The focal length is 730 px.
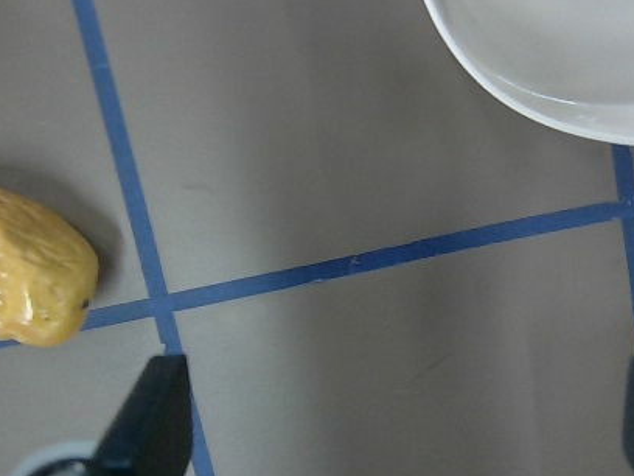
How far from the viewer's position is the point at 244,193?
35.8 centimetres

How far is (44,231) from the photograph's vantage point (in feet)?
1.099

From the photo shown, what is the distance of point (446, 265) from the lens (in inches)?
14.31

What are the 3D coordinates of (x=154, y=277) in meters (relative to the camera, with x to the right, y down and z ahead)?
(-0.081, 0.020, 0.370)

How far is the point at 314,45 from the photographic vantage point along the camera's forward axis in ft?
1.116

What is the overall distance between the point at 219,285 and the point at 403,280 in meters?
0.092

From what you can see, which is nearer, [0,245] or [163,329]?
[0,245]

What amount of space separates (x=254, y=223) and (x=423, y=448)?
0.149 metres

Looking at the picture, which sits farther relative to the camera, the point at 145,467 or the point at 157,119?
the point at 157,119

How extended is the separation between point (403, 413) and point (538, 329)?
0.271ft

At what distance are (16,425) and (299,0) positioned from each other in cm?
26.1

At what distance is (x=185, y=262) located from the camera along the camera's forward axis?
367mm

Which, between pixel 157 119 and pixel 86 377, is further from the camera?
pixel 86 377

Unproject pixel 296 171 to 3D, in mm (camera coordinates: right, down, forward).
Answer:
(-10, -32, 355)

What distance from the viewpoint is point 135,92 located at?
1.144ft

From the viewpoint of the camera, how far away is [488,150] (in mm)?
349

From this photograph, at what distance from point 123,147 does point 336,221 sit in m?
0.109

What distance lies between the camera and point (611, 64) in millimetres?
336

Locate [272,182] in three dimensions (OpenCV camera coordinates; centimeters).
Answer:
(-2.2, -2.7, 35.7)

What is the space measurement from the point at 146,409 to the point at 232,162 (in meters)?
0.243

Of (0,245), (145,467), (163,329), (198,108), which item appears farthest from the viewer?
(163,329)

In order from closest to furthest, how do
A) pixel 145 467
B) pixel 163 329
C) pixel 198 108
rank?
pixel 145 467 < pixel 198 108 < pixel 163 329

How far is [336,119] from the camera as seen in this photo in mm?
348
